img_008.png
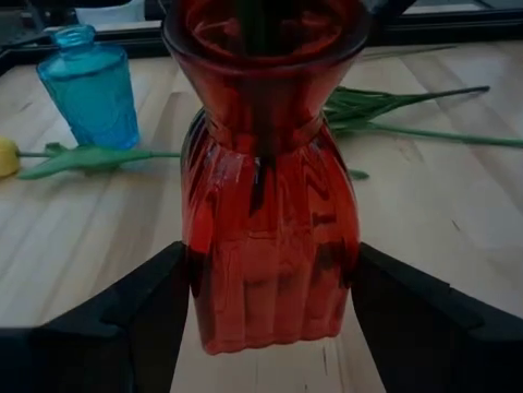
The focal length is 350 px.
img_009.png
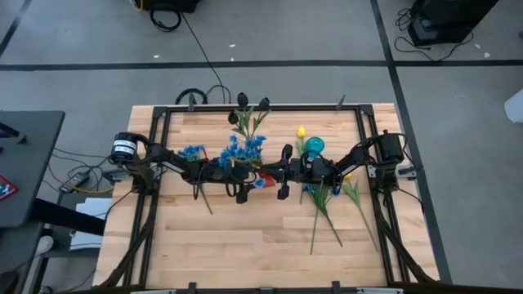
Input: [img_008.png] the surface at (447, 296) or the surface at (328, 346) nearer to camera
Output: surface at (447, 296)
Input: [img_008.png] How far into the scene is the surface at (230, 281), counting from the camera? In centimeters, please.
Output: 10.0
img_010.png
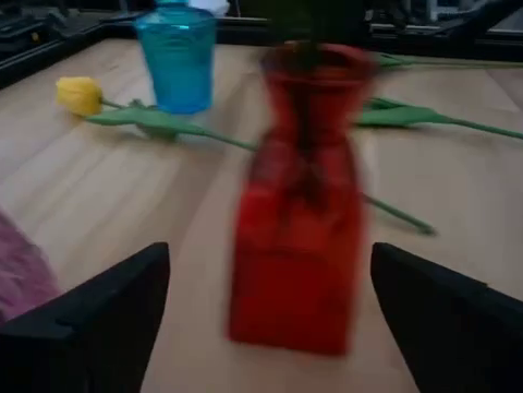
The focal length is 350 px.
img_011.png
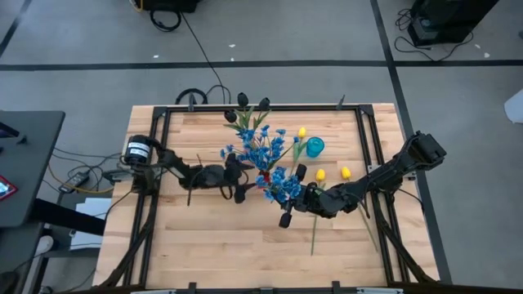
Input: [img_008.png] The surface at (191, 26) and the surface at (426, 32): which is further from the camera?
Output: surface at (426, 32)
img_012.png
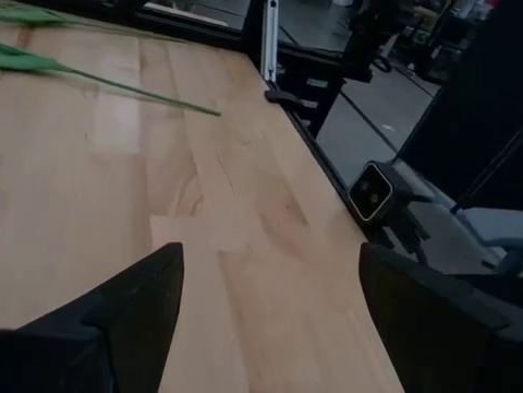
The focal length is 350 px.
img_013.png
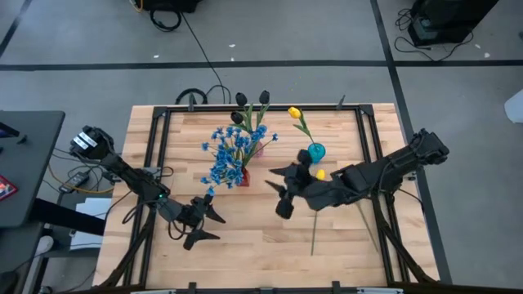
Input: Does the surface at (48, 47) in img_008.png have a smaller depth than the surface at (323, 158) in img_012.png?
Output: No
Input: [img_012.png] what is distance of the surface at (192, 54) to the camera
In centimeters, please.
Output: 55.2
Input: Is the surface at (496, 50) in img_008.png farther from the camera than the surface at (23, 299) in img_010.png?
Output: Yes
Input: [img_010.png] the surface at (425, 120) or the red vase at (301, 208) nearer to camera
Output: red vase at (301, 208)
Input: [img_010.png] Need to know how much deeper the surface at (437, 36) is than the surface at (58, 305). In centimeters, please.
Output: 40.4
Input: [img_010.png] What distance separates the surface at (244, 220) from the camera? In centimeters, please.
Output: 12.6
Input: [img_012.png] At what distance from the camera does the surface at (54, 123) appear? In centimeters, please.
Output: 31.0
